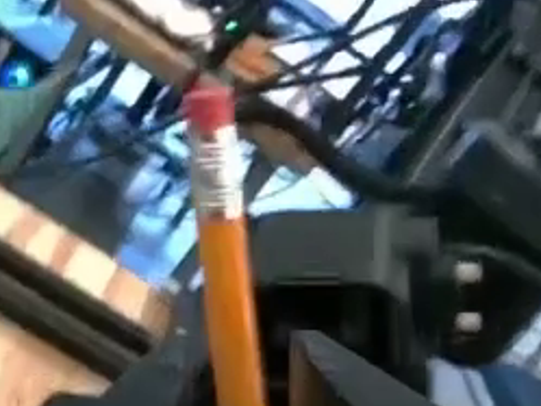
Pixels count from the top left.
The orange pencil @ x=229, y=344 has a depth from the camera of 112 mm.
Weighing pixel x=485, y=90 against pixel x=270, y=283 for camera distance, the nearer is pixel x=270, y=283.
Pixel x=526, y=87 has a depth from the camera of 406 mm.
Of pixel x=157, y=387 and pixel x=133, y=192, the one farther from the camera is pixel x=133, y=192.
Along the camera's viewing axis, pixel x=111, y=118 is 3170 mm out.
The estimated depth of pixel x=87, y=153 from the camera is 3003 mm.
